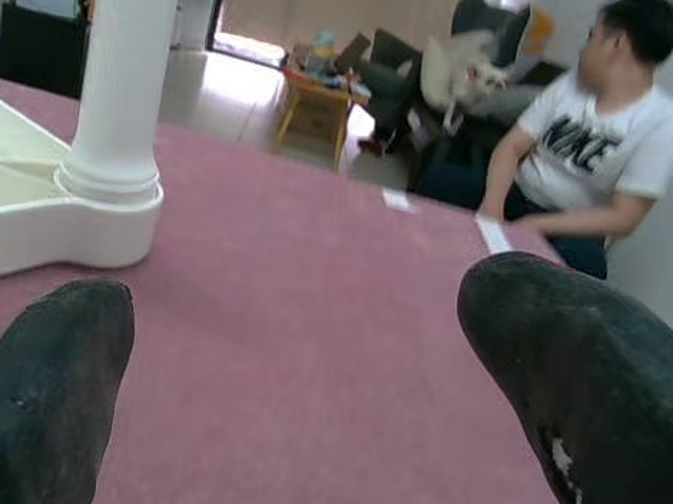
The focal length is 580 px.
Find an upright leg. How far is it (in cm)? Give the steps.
Pixel: (129, 57)
Edges: (89, 43), (168, 54)
Size in pixels = sqrt((168 - 89)**2 + (54 - 43)**2) = 80 px
Physical size ~ 4.1 cm
Distance = focal length * physical size / size in pixels = 580 * 4.1 / 80 = 29.7 cm
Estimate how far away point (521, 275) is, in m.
0.087
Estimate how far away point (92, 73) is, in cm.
29.9
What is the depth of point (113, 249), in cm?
34.4
